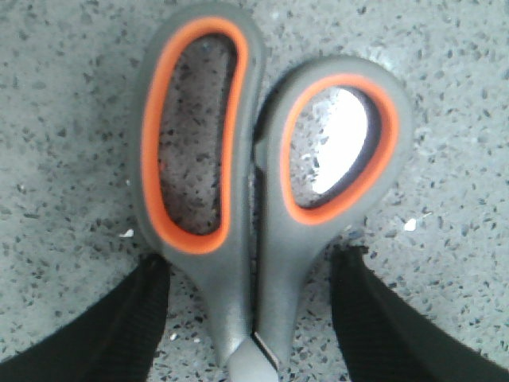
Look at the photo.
<question>Is the scissors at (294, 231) rightward of where the gripper currently is?</question>
<answer>Yep</answer>
<question>Does the hand have to go higher or lower in its camera image to point at the scissors? Use a full sentence.</question>
<answer>To point right at the scissors, the image-frame shift for the gripper is up.</answer>
